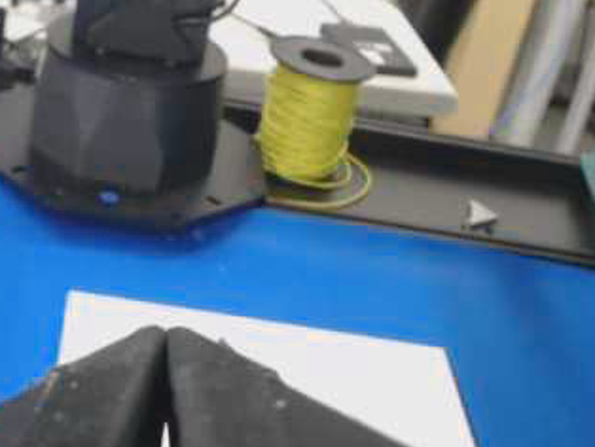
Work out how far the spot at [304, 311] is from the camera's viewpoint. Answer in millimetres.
About 724 mm.
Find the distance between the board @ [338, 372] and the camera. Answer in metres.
About 0.675 m.
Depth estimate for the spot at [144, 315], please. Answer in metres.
About 0.682 m.
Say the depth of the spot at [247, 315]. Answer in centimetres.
About 70.6 cm.
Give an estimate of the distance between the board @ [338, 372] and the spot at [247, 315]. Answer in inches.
About 2.6 in.
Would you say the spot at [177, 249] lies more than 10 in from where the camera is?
Yes.
